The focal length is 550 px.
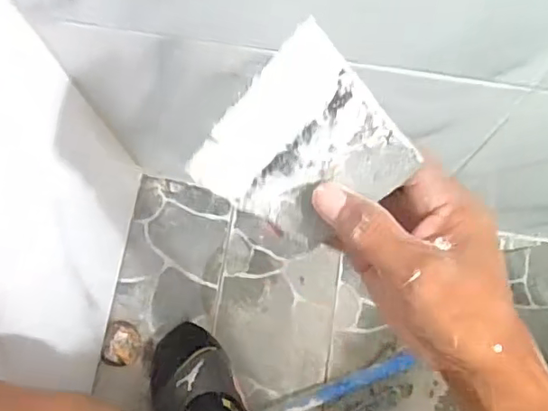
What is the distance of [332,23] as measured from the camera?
0.488 m

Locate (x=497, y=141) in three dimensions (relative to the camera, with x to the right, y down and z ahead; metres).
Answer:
(0.214, -0.061, 0.519)

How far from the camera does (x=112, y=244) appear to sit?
0.715m

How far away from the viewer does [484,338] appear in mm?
249

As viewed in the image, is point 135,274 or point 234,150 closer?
point 234,150

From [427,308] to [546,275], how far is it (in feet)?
1.976

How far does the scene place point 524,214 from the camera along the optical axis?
29.09 inches

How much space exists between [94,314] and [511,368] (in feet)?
1.802

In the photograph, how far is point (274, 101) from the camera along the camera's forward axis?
25.4cm

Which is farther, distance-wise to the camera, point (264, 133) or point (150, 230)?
point (150, 230)

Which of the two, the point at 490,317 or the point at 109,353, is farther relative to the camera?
the point at 109,353

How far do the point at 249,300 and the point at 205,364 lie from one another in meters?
0.117

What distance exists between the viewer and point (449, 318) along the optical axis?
0.244 meters

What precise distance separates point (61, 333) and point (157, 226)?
0.216 meters

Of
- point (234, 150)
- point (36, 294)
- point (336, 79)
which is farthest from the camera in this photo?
point (36, 294)

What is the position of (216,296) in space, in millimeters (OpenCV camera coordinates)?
(-79, 125, 752)

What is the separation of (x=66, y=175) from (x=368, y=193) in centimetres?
38.7

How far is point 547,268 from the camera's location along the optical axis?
755mm

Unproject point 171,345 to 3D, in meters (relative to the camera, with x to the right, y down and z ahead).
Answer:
(-0.131, 0.179, 0.704)

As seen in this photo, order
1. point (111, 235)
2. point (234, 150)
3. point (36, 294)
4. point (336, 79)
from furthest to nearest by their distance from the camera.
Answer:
point (111, 235), point (36, 294), point (234, 150), point (336, 79)

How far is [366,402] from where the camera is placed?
70.1cm

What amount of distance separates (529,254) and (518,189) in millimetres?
109

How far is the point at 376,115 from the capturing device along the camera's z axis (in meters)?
0.245
